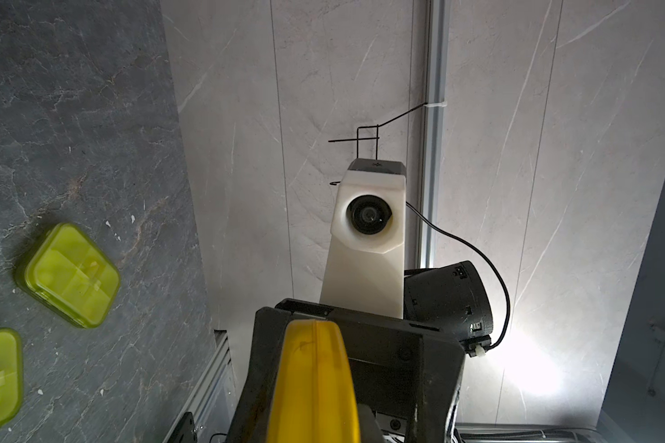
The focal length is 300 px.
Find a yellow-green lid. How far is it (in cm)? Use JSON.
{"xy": [70, 274], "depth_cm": 29.0}
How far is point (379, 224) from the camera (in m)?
0.151
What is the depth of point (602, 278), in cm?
65.2
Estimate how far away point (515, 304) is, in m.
0.679
